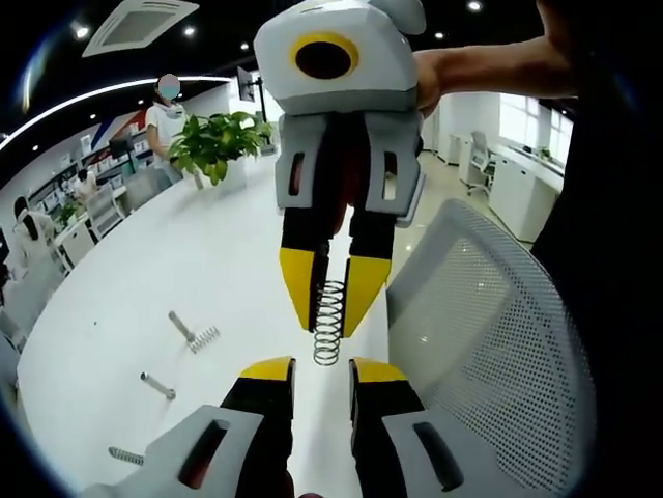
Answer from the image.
The z-distance from the camera to point (343, 324) is 11.2 cm.
In camera coordinates, point (259, 170) has a depth of 96.0 cm.
Looking through the camera, point (457, 140) is about 321.0 cm away.
Depth comparison of point (483, 249) and point (208, 198): the farther is point (208, 198).
Point (161, 350) sits 24.1 cm from the camera.
The z-distance from the camera to point (507, 183) is 164.2 cm.
